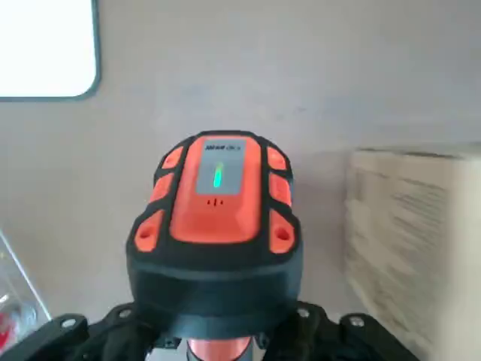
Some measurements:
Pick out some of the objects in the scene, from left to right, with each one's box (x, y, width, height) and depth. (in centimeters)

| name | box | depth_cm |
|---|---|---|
| clear plastic container | [0, 231, 50, 124] | 46.4 |
| cardboard box | [346, 144, 135, 217] | 25.4 |

